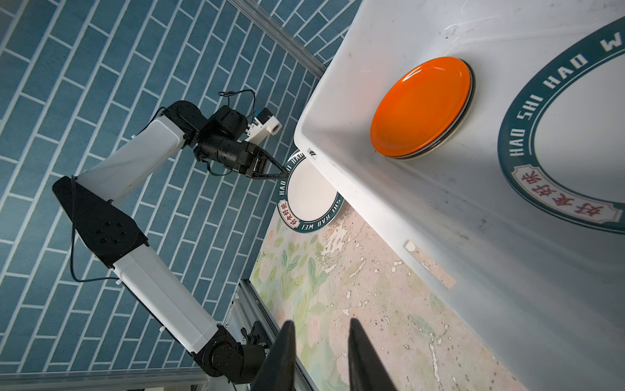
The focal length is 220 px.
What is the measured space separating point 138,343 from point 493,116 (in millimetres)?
910

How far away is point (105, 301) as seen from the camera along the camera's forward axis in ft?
1.823

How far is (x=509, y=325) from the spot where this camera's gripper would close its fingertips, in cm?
8.6

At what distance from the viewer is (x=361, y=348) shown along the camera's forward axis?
0.075 meters

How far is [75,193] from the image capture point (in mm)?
296

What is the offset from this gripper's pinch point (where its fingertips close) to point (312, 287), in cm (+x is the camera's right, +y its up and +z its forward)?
(-1.0, -10.3, 34.2)

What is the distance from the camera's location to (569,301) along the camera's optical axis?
6.90 inches

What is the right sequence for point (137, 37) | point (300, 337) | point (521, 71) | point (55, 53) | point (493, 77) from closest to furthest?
point (521, 71) < point (493, 77) < point (300, 337) < point (55, 53) < point (137, 37)

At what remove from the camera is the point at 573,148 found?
0.204 meters

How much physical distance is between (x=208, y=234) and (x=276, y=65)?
21.39 inches

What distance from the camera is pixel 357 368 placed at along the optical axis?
0.225 ft

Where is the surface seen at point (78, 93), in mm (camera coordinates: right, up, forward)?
(-527, 230, 484)

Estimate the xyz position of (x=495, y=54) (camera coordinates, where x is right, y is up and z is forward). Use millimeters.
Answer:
(237, 187, 293)

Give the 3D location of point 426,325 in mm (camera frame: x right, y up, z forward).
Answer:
(127, -132, 256)

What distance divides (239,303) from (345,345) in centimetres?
45.9

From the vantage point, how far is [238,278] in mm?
731

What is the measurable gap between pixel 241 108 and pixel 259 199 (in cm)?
27.0

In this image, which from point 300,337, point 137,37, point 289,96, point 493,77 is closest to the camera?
point 493,77

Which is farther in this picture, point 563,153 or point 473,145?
point 473,145

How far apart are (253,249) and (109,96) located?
1.703ft

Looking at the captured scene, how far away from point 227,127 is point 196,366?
2.302 ft

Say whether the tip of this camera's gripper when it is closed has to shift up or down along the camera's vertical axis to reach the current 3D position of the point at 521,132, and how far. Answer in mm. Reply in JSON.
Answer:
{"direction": "up", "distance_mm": 122}

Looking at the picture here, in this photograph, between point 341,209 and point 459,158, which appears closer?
point 459,158

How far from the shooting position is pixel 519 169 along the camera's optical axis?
22.2cm

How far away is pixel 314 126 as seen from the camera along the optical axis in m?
0.369

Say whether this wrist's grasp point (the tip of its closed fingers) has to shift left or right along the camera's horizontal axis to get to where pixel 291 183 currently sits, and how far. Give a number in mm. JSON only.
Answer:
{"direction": "left", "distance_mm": 54}

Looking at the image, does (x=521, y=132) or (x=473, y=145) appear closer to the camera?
(x=521, y=132)
